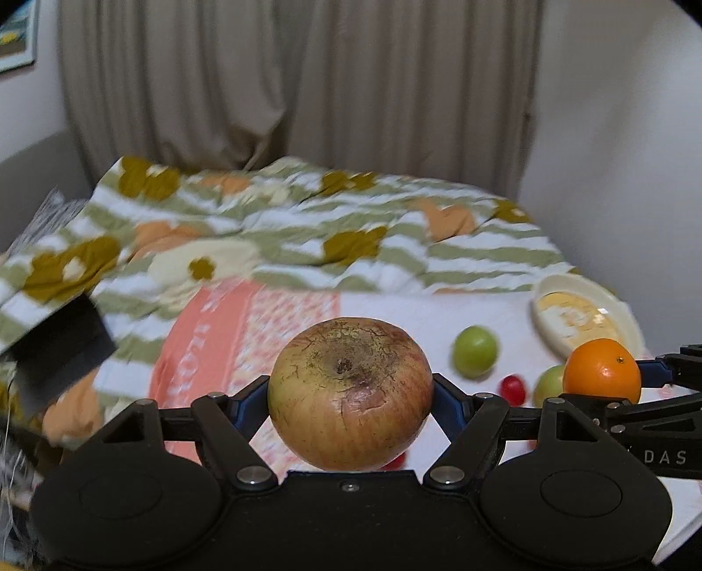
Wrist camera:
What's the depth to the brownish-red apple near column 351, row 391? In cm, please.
11.3
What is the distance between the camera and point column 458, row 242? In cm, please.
94.1
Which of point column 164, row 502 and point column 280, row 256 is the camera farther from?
point column 280, row 256
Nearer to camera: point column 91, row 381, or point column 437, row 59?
point column 91, row 381
